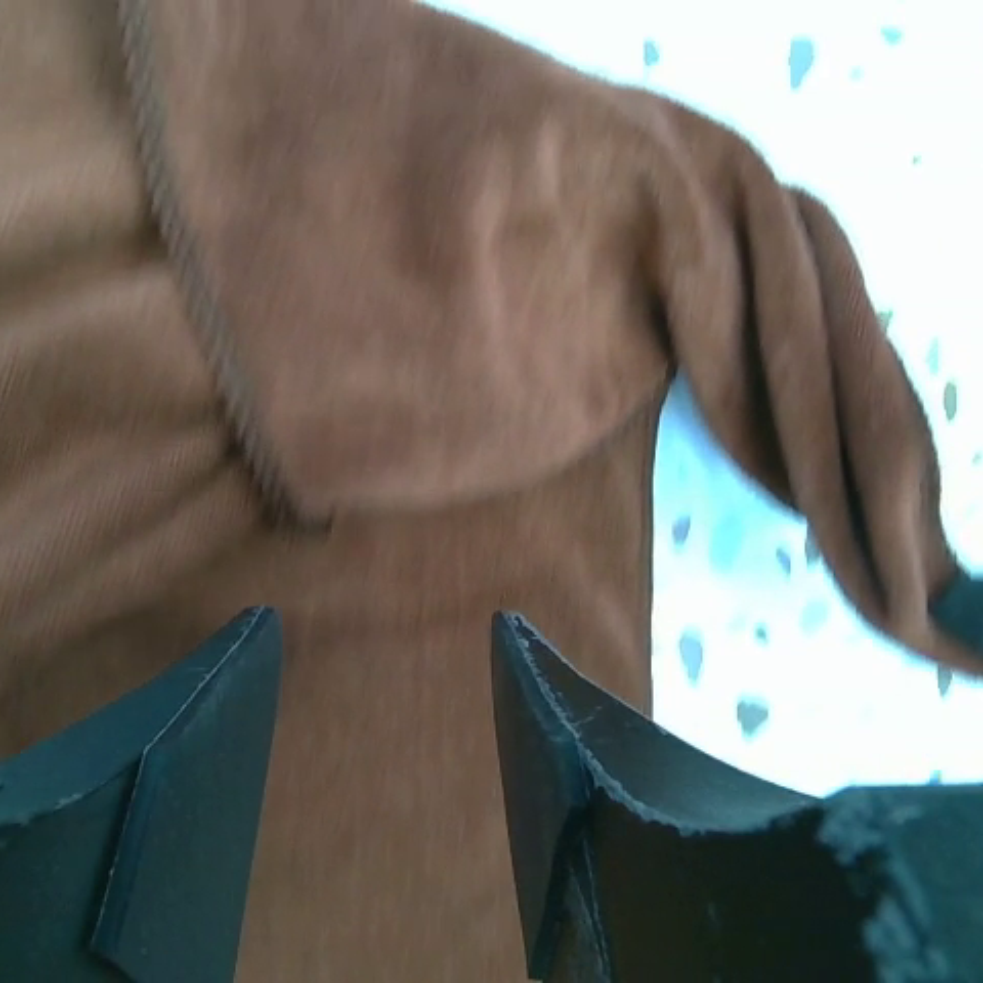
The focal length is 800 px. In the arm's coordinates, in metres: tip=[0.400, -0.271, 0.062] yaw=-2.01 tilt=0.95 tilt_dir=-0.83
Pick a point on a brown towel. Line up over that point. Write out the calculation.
Brown towel: at (189, 312)
Where the gripper would land: (294, 602)
Offset right in the picture ≈ -0.026 m
Offset up in the picture ≈ 0.065 m
Picture right, in the arm's axes = (cos(yaw), sin(yaw)) = (cos(-2.01), sin(-2.01)) = (-0.425, -0.905)
Picture up, in the arm's axes = (-sin(yaw), cos(yaw)) = (0.905, -0.425)
Move = offset right * picture right + offset up * picture up = -0.026 * (-0.425, -0.905) + 0.065 * (0.905, -0.425) = (0.070, -0.004) m
Target = tip + move = (0.400, -0.271) + (0.070, -0.004) = (0.470, -0.275) m
Distance to move = sqrt(0.070^2 + (-0.004)^2) = 0.070 m
Lined up to begin with (within 0.02 m)? 0.070 >= 0.02, so no
